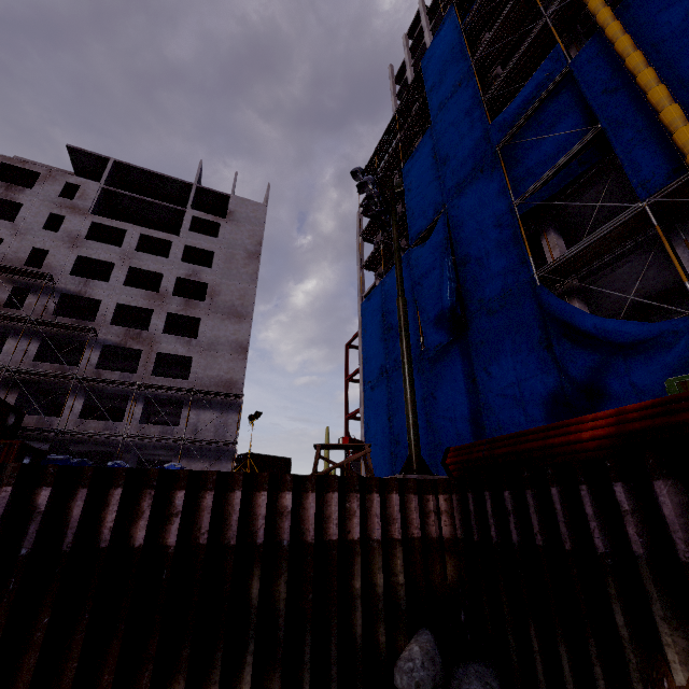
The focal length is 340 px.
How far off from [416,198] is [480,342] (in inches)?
527

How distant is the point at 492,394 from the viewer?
15.1 metres

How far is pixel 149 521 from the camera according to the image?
5.91m

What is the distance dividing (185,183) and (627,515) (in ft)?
147

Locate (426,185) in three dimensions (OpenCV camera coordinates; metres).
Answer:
(5.63, -10.85, 23.53)

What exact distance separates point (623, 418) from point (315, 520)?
5647 millimetres

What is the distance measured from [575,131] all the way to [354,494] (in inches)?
648

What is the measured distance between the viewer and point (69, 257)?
30062 millimetres

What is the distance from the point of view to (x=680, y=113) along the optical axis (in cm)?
982

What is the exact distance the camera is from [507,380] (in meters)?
14.4

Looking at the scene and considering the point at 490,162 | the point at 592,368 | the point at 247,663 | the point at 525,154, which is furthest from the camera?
the point at 490,162

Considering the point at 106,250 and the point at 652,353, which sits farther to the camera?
the point at 106,250

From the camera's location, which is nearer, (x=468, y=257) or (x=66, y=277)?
(x=468, y=257)

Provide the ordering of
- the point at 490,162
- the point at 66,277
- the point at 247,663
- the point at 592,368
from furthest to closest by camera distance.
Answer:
the point at 66,277
the point at 490,162
the point at 592,368
the point at 247,663

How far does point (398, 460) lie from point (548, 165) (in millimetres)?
16953

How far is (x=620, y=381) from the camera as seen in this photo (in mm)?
10273

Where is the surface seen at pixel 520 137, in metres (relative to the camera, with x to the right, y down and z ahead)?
(8.55, -10.07, 16.73)

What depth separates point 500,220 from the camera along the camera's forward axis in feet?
54.0

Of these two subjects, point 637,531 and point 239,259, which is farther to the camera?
point 239,259

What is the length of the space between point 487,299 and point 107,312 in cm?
3009

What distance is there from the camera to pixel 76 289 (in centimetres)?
2928

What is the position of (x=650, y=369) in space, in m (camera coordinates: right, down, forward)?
(8.59, 0.71, 9.66)

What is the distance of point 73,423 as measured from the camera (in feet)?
83.5
